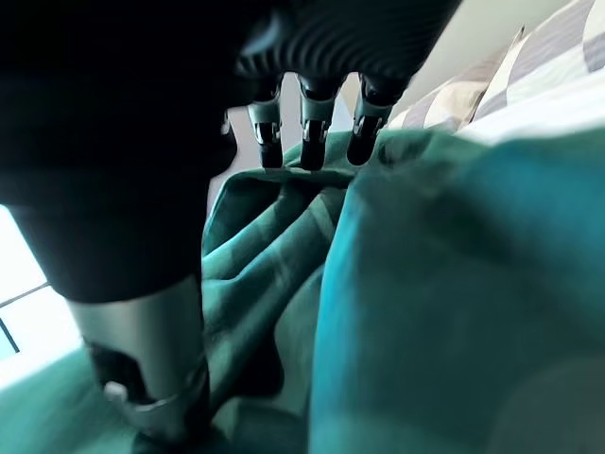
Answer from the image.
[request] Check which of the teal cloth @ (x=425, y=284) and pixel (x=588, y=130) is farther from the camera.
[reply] Pixel (x=588, y=130) sits farther back.
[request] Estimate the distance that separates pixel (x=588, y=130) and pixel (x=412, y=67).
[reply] Estimated: 9.4 centimeters.
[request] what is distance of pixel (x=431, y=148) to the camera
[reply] Somewhere near 14.7 centimeters.
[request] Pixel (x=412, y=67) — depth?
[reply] That's 7.1 centimeters.
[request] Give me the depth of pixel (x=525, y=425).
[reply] Approximately 6.6 centimeters.
